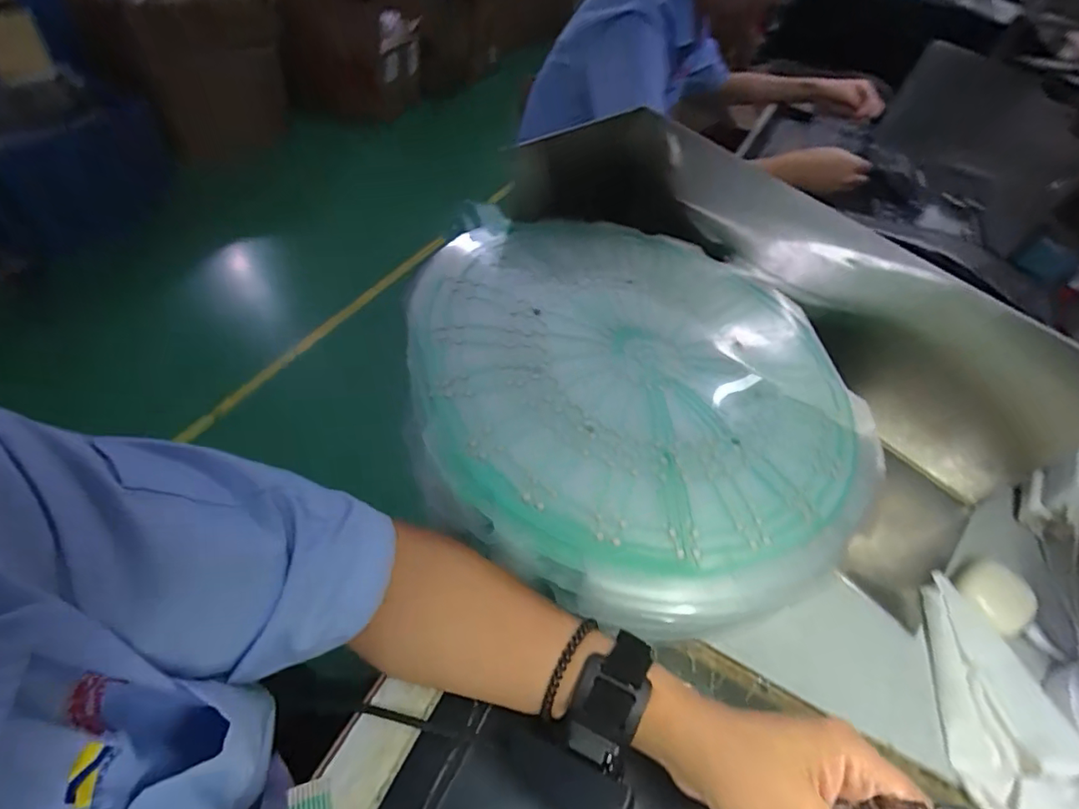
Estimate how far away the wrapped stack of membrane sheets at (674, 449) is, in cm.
42.2
